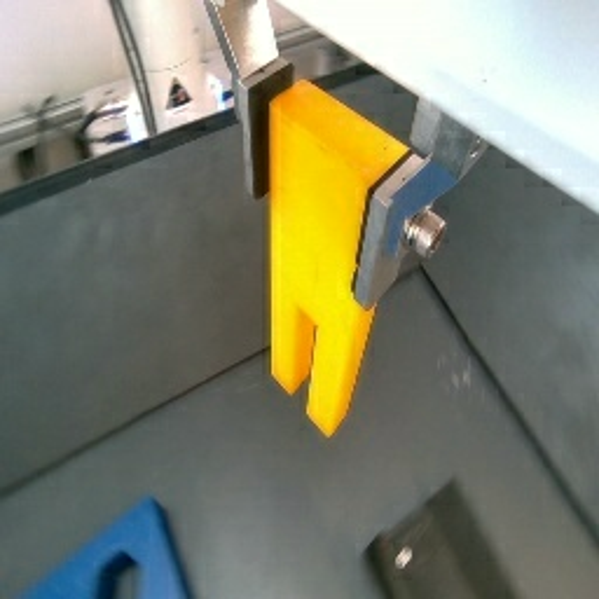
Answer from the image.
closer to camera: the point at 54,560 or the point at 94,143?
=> the point at 54,560
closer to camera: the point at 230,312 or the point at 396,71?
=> the point at 396,71
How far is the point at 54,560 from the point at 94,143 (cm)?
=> approximately 48.7 cm
